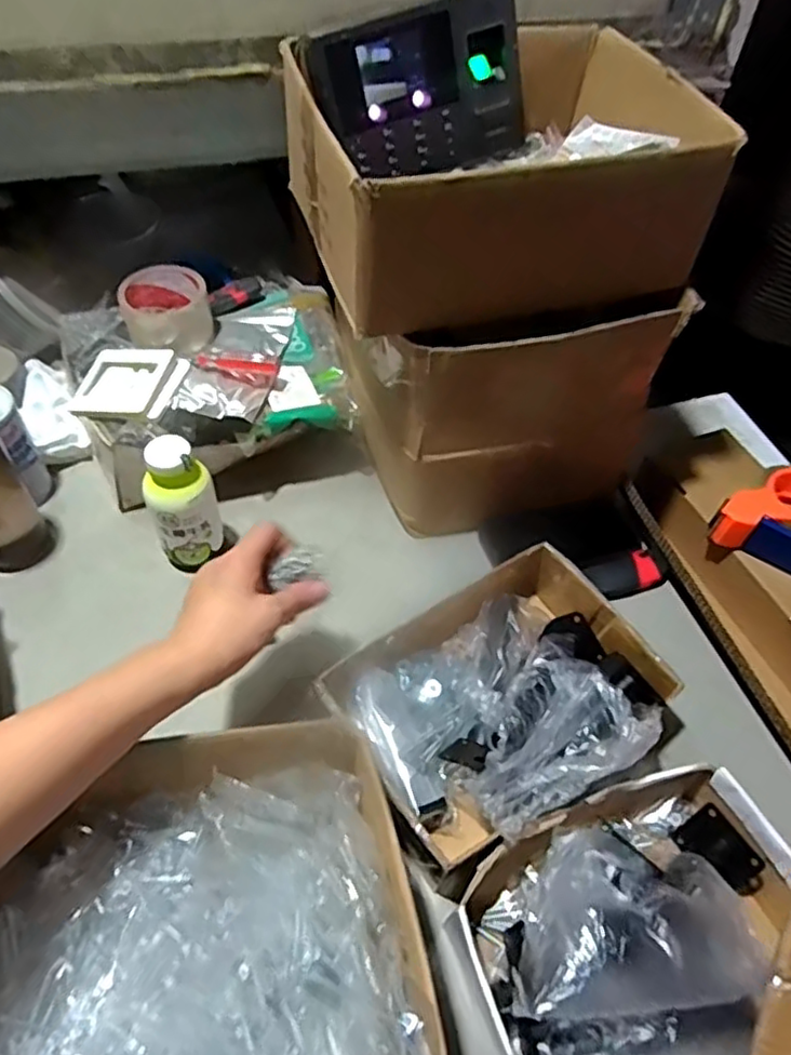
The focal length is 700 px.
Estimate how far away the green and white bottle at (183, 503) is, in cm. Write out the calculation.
Opposite edges: (156, 437), (203, 566)
Actual span ≈ 12.8 cm
Span in pixels = √((203 - 156)² + (566 - 437)²) = 137 px
Distance from the camera = focal length × actual span / span in pixels = 700 × 12.8 / 137 = 65.4 cm
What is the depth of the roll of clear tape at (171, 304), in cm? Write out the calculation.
Opposite edges: (119, 310), (211, 310)
Actual span ≈ 9.8 cm
Span in pixels = 211 - 119 = 92 px
Distance from the camera = focal length × actual span / span in pixels = 700 × 9.8 / 92 = 74.6 cm
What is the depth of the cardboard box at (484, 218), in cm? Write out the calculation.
Opposite edges: (289, 169), (745, 140)
Actual span ≈ 38.9 cm
Span in pixels = √((745 - 289)² + (169 - 140)²) = 457 px
Distance from the camera = focal length × actual span / span in pixels = 700 × 38.9 / 457 = 59.6 cm
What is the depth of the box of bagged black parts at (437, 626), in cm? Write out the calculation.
Opposite edges: (424, 847), (670, 667)
Actual span ≈ 25.3 cm
Span in pixels = √((670 - 424)² + (847 - 667)²) = 305 px
Distance from the camera = focal length × actual span / span in pixels = 700 × 25.3 / 305 = 58.1 cm
